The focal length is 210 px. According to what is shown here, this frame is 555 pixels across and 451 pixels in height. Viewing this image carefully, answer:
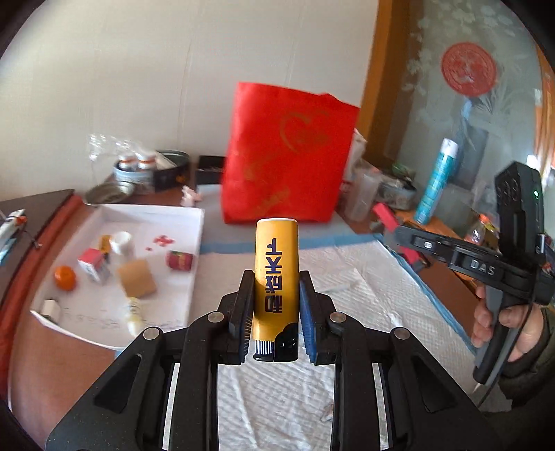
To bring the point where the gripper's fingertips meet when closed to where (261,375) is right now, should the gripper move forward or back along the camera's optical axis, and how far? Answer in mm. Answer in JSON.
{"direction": "forward", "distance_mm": 75}

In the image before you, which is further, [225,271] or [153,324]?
[225,271]

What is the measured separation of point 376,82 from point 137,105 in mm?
987

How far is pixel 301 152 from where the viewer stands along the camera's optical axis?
40.0cm

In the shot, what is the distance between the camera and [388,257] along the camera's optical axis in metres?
0.45

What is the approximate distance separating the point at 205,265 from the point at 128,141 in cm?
59.7

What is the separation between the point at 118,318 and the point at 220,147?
2.342 feet

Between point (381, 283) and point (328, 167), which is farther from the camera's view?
point (328, 167)

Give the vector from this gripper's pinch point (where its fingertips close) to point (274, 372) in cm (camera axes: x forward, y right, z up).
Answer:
(8.2, 0.1, -13.7)

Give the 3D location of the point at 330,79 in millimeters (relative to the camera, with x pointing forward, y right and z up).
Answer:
(736, 241, 633)

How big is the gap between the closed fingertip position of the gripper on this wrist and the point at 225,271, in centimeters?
23.0

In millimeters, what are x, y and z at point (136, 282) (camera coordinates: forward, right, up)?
(234, -183, -73)

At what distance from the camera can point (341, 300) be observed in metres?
0.33

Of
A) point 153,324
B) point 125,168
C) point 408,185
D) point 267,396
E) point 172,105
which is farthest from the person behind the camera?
point 408,185

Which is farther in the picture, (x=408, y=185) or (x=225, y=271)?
(x=408, y=185)

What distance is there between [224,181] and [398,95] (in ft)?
3.01

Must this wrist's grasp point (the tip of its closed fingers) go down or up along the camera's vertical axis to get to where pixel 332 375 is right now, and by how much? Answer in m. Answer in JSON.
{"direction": "down", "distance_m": 0.151}

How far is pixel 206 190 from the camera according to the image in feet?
1.84

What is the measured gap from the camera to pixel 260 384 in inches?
7.70

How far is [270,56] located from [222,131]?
0.36m

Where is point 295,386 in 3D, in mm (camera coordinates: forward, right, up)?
(198, 24, -186)

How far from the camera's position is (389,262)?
438mm

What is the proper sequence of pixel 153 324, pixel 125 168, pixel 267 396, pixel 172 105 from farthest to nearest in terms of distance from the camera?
pixel 172 105 → pixel 125 168 → pixel 153 324 → pixel 267 396

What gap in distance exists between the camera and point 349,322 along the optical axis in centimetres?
7.4

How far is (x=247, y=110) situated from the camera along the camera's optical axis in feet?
1.09

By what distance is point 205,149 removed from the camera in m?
0.76

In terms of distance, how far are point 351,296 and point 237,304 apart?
306 mm
